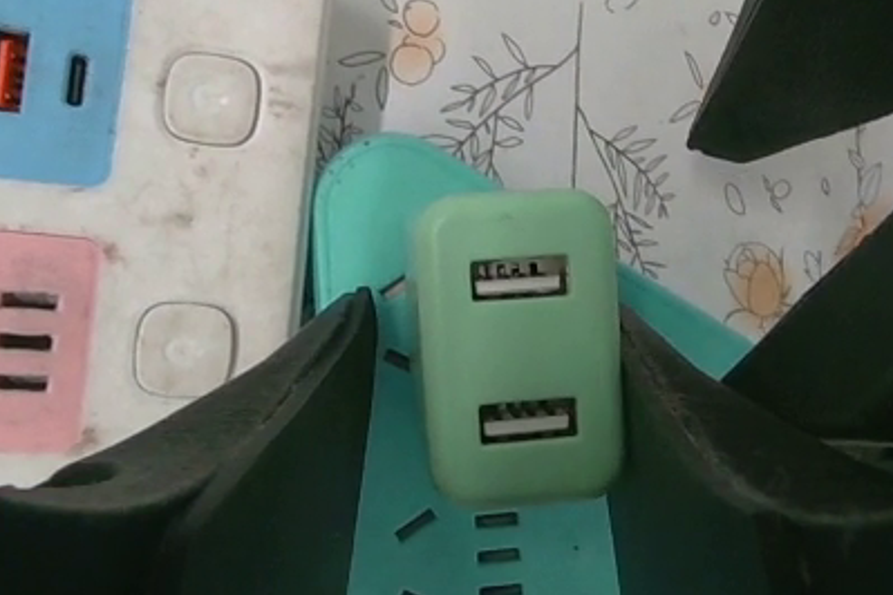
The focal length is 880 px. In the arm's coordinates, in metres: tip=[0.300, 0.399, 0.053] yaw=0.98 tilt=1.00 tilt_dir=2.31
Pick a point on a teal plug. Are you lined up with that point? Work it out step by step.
Teal plug: at (515, 267)
Spot straight below the gripper: (482, 319)
Error right in the image ≈ -0.009 m (measured in the arm's xy plane; from this camera angle, the point appears right of the landing spot)
Error up in the image ≈ 0.008 m
Image right, in the arm's axes = (cos(yaw), sin(yaw)) = (cos(0.98), sin(0.98)) = (0.557, 0.830)
Image up, in the arm's axes = (-sin(yaw), cos(yaw)) = (-0.830, 0.557)
Move = error right · image right + error up · image up = -0.009 · (0.557, 0.830) + 0.008 · (-0.830, 0.557) = (-0.012, -0.003) m
Target = tip + move = (0.300, 0.399) + (-0.012, -0.003) = (0.288, 0.396) m
Length of the move = √((-0.012)² + (-0.003)²) = 0.012 m
Lined up (within 0.02 m)? 0.012 < 0.02, so yes
